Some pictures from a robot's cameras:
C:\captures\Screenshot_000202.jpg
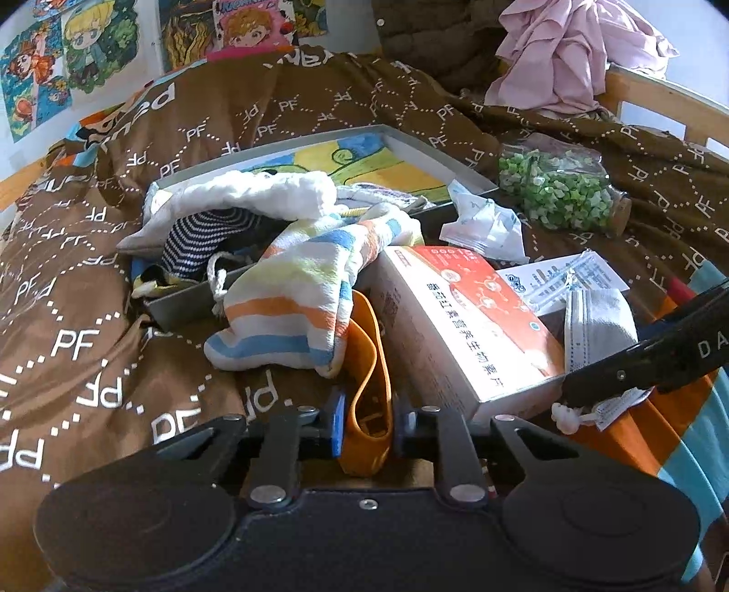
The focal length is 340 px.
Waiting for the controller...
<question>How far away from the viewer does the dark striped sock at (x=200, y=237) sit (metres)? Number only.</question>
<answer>0.235</answer>
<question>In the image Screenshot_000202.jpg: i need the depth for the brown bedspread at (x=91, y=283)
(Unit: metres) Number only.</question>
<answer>0.212</answer>
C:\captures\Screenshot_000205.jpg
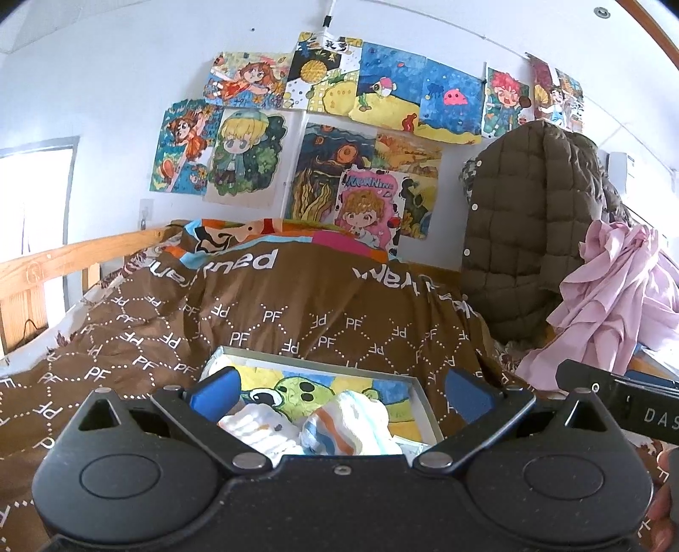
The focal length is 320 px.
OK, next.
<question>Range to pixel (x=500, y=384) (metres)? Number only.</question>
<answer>0.571</answer>
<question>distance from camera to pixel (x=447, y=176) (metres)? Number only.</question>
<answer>1.140</answer>
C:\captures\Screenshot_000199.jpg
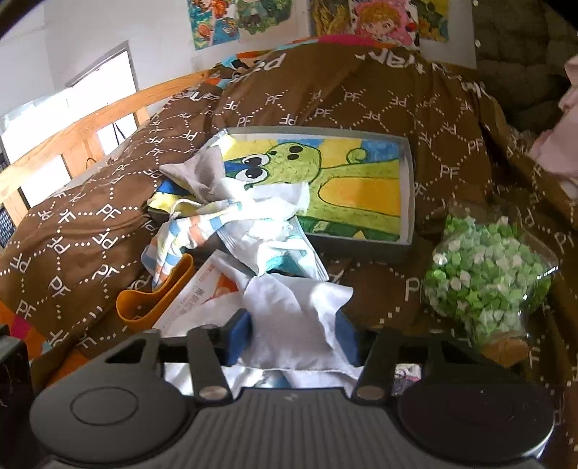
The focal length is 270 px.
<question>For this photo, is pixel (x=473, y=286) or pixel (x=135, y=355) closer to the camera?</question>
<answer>pixel (x=135, y=355)</answer>
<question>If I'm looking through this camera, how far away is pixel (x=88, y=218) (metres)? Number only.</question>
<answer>0.315</answer>
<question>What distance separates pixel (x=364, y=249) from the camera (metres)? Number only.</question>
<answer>0.276</answer>
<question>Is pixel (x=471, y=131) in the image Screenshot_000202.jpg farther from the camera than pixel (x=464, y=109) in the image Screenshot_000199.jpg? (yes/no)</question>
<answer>yes</answer>
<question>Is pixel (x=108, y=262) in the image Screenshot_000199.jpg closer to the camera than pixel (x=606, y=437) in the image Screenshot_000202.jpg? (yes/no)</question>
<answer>no</answer>
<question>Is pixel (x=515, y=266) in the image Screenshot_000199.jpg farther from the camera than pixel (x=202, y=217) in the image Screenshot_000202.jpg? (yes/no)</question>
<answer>no</answer>
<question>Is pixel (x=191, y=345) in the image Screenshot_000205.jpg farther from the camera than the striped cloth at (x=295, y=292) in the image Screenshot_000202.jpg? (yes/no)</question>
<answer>yes</answer>
